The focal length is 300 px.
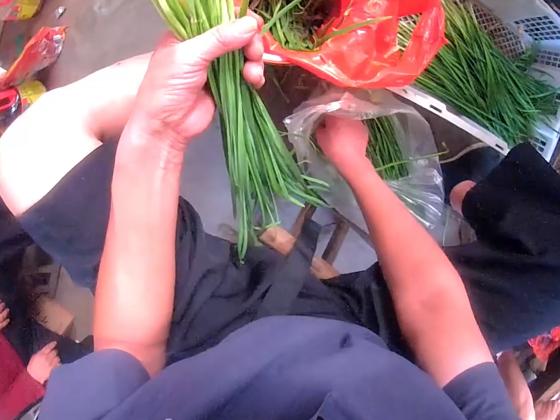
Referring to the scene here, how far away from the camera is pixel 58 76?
551mm

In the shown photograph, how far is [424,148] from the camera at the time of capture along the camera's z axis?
503mm

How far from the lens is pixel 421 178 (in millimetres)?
521

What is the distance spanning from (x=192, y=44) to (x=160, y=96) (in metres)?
0.04

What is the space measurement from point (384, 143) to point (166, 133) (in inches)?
17.31

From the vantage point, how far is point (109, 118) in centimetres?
27.6

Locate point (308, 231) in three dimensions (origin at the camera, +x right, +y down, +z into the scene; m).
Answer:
(0.041, 0.031, 0.435)

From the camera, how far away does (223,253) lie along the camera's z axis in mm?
354

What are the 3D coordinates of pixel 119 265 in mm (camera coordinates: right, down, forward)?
(-140, 49, 233)

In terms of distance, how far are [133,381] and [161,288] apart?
96 mm

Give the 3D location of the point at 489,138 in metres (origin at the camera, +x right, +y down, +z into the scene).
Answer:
(0.388, -0.131, 0.444)

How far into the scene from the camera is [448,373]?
0.20 metres

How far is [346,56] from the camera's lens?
323 millimetres

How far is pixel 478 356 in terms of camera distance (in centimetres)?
20.2

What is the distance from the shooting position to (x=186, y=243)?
0.31 meters
